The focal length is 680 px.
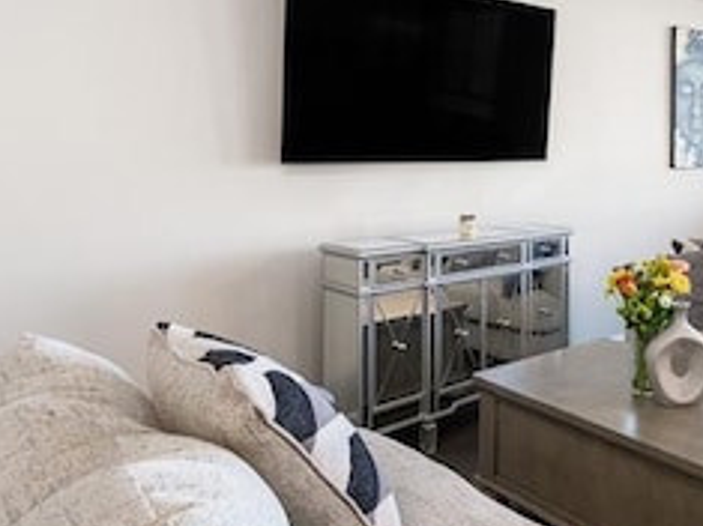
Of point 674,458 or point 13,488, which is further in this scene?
point 674,458

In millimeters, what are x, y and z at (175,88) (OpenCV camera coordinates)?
(-602, -700, 2935)

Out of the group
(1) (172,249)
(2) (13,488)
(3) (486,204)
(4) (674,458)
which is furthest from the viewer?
(3) (486,204)

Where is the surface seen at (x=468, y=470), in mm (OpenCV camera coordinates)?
(516, 819, 2889)

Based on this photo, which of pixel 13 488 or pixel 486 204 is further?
pixel 486 204

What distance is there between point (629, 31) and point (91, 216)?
3095 millimetres

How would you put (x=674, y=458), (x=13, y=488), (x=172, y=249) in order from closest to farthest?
(x=13, y=488), (x=674, y=458), (x=172, y=249)

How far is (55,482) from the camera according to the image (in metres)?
1.16

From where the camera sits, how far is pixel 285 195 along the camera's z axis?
127 inches

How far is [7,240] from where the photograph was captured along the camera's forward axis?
2783 mm

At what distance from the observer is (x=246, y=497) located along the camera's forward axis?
106cm

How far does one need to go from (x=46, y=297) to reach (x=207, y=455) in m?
1.88

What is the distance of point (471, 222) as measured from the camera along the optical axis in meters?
3.25

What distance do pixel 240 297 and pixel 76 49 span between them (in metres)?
1.11

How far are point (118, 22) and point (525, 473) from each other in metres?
2.17

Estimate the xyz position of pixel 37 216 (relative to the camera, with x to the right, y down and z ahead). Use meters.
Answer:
(-0.95, -0.20, 2.81)

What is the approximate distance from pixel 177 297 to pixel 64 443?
1.84m

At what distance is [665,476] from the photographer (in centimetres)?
182

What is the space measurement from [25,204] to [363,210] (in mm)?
1252

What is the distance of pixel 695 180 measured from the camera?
4431mm

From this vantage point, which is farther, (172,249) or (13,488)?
(172,249)

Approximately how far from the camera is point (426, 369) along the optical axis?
309cm

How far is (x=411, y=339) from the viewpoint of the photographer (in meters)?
3.11
